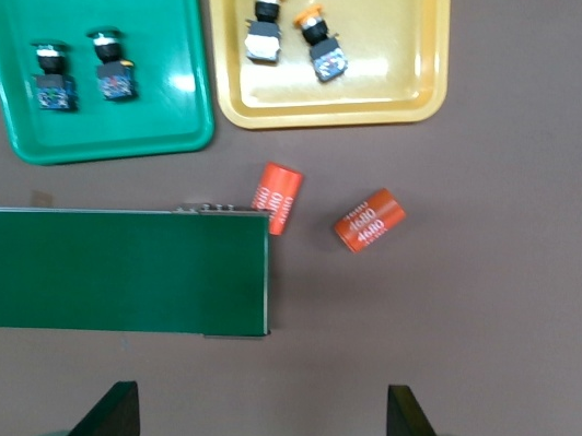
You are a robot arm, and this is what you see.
<question>Judging by the image, how wide do you think the orange cylinder located at 377,214 is?
(A) 27 millimetres
(B) 46 millimetres
(C) 16 millimetres</question>
<answer>B</answer>
<question>The orange cylinder located at 377,214, length end to end?
(A) 81 millimetres
(B) 24 millimetres
(C) 44 millimetres
(D) 149 millimetres</question>
<answer>A</answer>
<question>Any idea how far the orange cylinder located at 377,214 is from the yellow tray located at 391,21?
(A) 135 millimetres
(B) 228 millimetres
(C) 385 millimetres
(D) 649 millimetres</question>
<answer>B</answer>
<question>Camera-to-green tray located at 154,10 range?
(A) 65 millimetres
(B) 252 millimetres
(C) 128 millimetres
(D) 497 millimetres</question>
<answer>D</answer>
